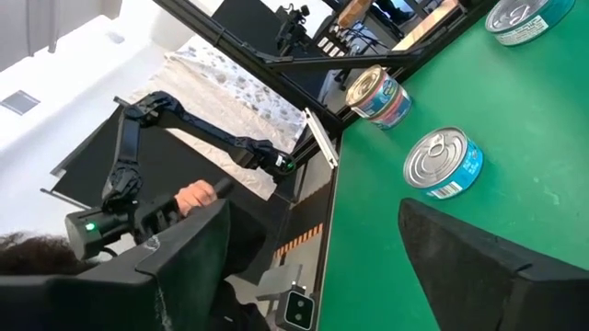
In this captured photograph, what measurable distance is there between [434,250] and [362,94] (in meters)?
0.463

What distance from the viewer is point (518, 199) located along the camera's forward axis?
27.6 centimetres

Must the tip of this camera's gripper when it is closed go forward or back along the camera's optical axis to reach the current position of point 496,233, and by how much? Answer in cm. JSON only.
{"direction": "forward", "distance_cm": 16.6}

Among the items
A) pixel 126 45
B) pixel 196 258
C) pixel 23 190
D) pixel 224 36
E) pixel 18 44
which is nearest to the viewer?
pixel 196 258

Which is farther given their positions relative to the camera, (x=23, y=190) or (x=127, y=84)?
(x=127, y=84)

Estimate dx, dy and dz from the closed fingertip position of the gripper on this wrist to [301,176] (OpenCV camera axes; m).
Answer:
(0.083, 0.114, 3.067)

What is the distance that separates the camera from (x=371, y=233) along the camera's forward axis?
421 millimetres

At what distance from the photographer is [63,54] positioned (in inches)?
129.38

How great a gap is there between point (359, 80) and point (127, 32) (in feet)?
13.158

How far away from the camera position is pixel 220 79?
3.198 m

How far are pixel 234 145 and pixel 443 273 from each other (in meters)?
0.817

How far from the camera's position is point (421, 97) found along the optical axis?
0.507 meters

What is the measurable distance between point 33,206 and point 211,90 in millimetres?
1960

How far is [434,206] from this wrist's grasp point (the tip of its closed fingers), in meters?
0.294

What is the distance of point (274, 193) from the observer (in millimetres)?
2846

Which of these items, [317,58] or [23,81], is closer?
[317,58]

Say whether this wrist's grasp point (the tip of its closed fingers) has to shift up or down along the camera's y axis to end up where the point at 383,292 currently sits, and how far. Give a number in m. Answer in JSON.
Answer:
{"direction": "down", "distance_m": 0.132}

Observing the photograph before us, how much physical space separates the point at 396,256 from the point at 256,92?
314.9 centimetres

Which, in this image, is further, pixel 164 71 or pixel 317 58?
pixel 164 71

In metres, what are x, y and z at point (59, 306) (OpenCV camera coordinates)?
(-0.029, 0.018, 0.036)

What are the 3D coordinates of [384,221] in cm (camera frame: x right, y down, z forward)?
(12.7, 8.0, 41.4)

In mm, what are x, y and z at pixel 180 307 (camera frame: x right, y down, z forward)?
(-26, 33, 69)

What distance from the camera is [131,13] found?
356.2 centimetres

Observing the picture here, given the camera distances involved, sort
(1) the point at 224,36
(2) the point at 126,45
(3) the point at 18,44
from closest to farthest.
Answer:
(1) the point at 224,36 < (3) the point at 18,44 < (2) the point at 126,45

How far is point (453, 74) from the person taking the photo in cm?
46.6

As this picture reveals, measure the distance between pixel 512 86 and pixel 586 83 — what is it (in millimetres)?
76

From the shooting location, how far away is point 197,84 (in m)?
3.084
